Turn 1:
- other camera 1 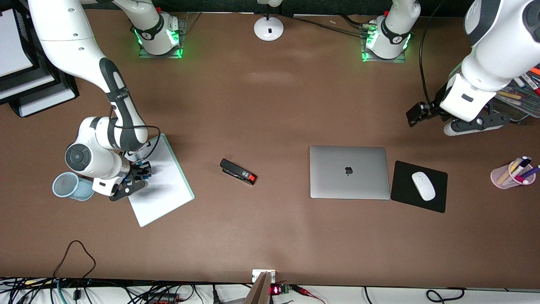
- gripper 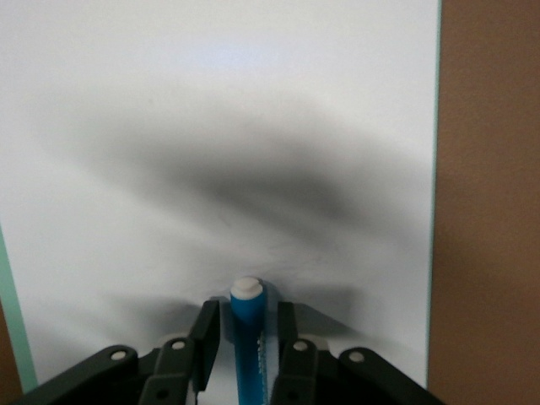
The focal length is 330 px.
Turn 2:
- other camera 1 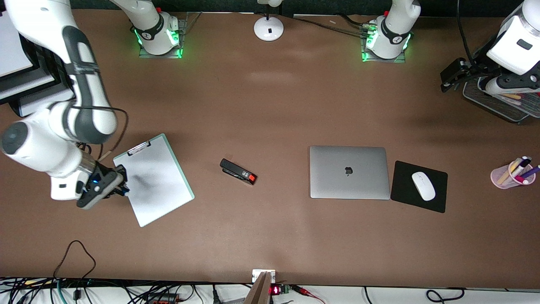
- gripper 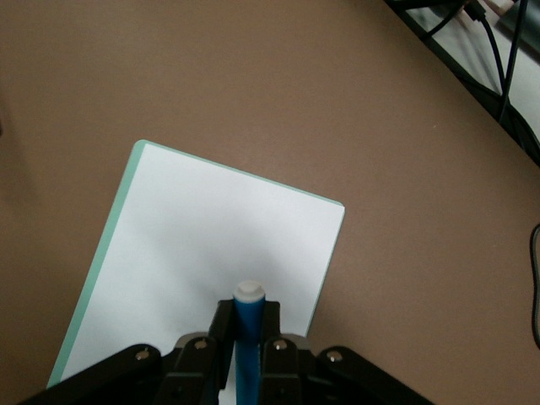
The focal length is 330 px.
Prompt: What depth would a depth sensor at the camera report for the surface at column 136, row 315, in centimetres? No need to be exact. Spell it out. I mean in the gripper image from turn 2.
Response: Thirty-two centimetres

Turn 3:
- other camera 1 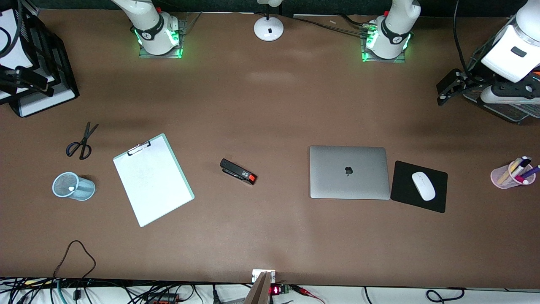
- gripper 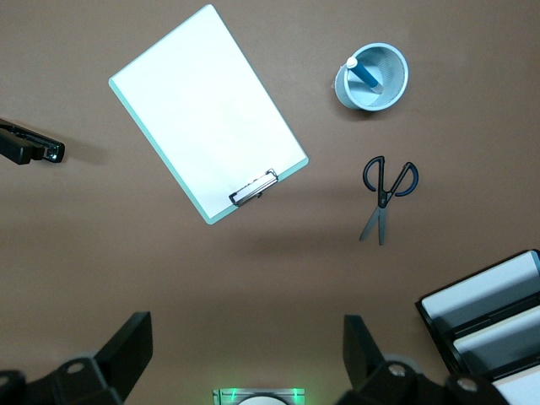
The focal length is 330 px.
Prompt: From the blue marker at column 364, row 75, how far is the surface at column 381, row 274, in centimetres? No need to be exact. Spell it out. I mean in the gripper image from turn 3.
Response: Thirty-six centimetres

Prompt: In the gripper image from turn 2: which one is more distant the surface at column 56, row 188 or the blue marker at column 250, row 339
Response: The surface at column 56, row 188

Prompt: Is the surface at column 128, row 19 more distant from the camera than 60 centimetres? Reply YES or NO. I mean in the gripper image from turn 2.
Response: NO

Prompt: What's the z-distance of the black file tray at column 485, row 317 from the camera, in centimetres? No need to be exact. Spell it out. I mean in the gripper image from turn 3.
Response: Fifty-three centimetres

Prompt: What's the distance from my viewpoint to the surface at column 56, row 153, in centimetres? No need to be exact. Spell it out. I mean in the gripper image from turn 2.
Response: Thirty-three centimetres

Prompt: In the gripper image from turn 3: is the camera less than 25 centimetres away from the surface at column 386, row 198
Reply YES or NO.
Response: NO

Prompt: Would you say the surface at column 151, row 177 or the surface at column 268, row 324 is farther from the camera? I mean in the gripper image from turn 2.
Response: The surface at column 151, row 177

